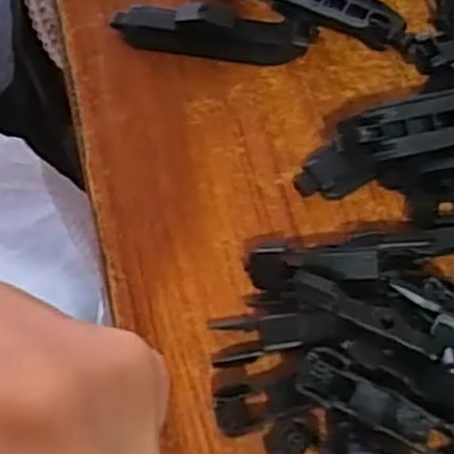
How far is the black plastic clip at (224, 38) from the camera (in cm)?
28.2
